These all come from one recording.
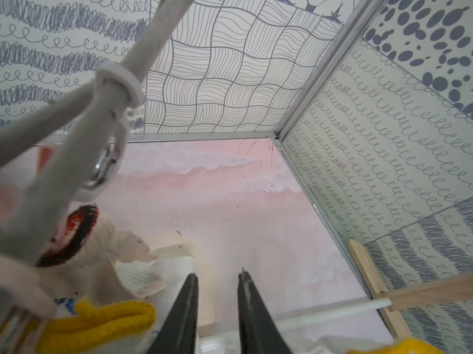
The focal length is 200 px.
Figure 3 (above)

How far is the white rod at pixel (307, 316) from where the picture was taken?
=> 328 millimeters
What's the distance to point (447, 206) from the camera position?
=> 357 millimeters
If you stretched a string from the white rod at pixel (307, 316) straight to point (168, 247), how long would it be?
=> 239 millimeters
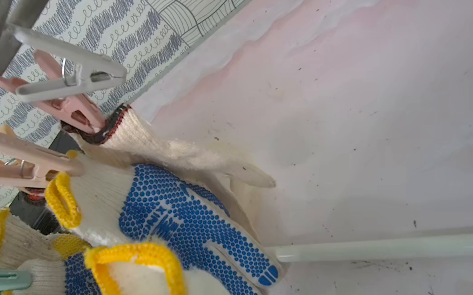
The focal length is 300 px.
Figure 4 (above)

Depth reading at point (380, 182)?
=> 281 millimeters
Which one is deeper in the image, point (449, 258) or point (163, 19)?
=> Point (163, 19)
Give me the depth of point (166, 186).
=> 210 millimeters
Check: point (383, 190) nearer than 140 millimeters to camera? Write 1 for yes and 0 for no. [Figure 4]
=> 0
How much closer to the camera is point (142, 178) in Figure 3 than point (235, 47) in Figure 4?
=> 113 millimeters
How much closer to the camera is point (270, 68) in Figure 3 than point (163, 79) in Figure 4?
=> 95 millimeters
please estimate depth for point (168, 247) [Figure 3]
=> 299 millimeters
